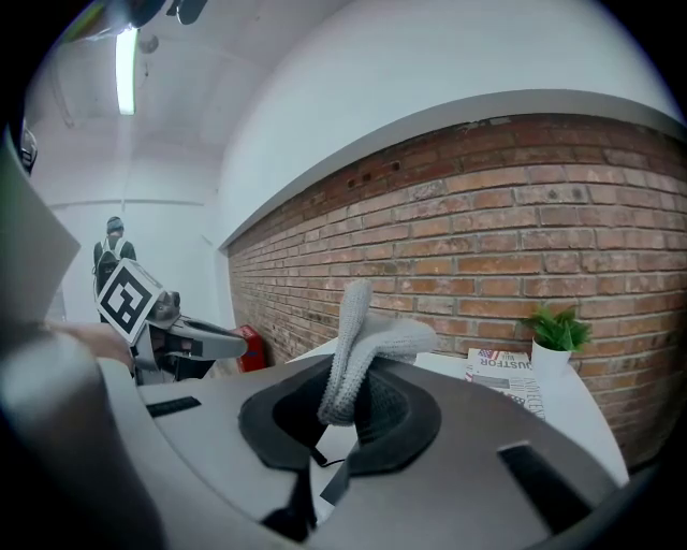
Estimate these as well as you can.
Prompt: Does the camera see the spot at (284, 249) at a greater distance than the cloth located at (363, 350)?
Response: Yes.

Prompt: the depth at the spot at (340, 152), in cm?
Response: Estimated at 47.7 cm.

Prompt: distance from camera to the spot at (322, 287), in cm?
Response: I'd say 76.4 cm.

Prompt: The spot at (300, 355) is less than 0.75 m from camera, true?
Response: No.

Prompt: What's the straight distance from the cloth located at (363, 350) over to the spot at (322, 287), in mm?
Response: Looks like 689 mm.

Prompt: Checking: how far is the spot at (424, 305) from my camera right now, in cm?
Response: The depth is 47.1 cm.

